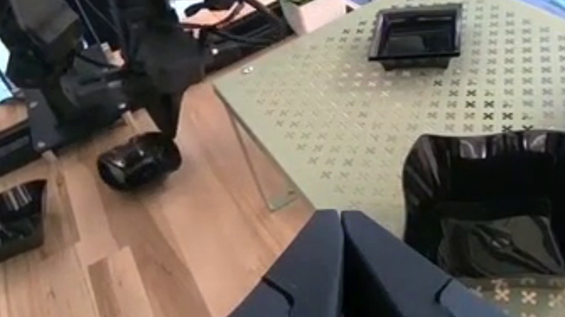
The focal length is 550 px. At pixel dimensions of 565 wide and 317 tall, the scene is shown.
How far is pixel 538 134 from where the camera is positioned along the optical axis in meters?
0.262

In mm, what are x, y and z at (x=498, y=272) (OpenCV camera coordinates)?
(99, 52, 251)

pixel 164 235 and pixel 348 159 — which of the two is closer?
pixel 348 159

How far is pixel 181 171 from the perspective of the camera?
1.991 ft

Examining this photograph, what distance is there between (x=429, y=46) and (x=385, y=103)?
0.054 meters

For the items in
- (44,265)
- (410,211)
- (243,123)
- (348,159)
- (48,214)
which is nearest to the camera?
(410,211)

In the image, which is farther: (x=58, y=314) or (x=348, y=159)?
(x=58, y=314)

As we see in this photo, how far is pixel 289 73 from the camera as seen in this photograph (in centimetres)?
42.4

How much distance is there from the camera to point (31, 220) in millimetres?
579

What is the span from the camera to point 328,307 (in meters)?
0.067

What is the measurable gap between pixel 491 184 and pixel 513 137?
0.090 feet

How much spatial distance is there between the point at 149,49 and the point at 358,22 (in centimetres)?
19.7

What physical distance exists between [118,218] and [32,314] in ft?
0.394

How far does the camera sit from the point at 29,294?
1.743 feet

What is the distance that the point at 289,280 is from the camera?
0.075 meters

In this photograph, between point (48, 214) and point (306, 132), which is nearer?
point (306, 132)

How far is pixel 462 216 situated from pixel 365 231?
0.205 metres

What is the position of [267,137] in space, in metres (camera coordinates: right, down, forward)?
(-0.010, -0.015, 0.375)

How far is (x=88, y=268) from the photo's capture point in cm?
53.7

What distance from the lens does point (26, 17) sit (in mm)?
589

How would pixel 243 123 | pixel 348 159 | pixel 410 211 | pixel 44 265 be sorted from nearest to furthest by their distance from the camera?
pixel 410 211, pixel 348 159, pixel 243 123, pixel 44 265

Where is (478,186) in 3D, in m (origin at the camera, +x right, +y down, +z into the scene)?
(0.101, 0.014, 0.281)
